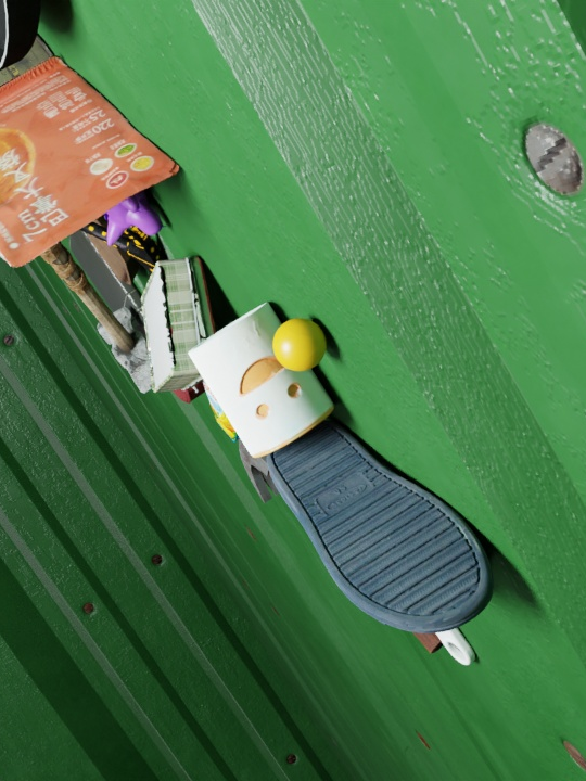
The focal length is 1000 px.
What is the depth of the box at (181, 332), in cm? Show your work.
Edges: (170, 260), (187, 389)
Physical span across the line of sight ≈ 13.5 cm
Span in pixels = sqrt((187 - 170)^2 + (389 - 260)^2) = 130 px
Depth = focal length * physical span / span in pixels = 1000 * 13.5 / 130 = 103.8 cm
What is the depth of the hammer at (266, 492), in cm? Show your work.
Edges: (225, 431), (439, 648)
Physical span across the line of sight ≈ 31.5 cm
Span in pixels = sqrt((439 - 225)^2 + (648 - 431)^2) = 305 px
Depth = focal length * physical span / span in pixels = 1000 * 31.5 / 305 = 103.3 cm
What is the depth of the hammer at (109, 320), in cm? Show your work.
Edges: (48, 249), (150, 392)
Physical span across the line of sight ≈ 21.0 cm
Span in pixels = sqrt((150 - 48)^2 + (392 - 249)^2) = 176 px
Depth = focal length * physical span / span in pixels = 1000 * 21.0 / 176 = 119.3 cm
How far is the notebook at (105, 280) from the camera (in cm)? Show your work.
Edges: (69, 237), (141, 337)
Physical span across the line of sight ≈ 17.3 cm
Span in pixels = sqrt((141 - 69)^2 + (337 - 237)^2) = 123 px
Depth = focal length * physical span / span in pixels = 1000 * 17.3 / 123 = 140.7 cm
